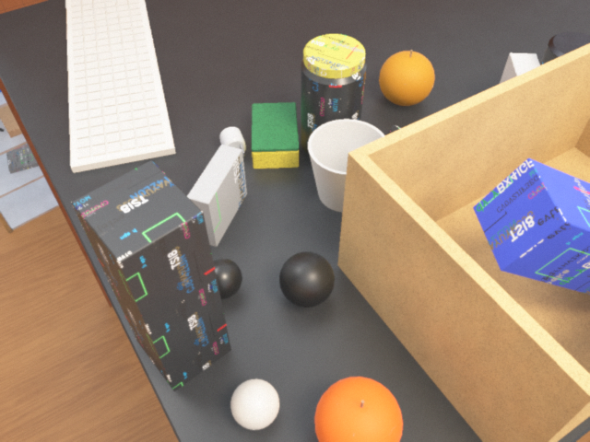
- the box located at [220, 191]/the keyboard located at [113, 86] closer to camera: The box.
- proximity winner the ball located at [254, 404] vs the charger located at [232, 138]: The ball.
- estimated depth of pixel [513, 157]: 649 mm.
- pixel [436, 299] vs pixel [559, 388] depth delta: 91 mm.
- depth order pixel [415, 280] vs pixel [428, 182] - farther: Pixel [428, 182].
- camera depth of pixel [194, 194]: 584 mm.
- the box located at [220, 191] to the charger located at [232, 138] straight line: 124 mm.
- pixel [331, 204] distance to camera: 660 mm.
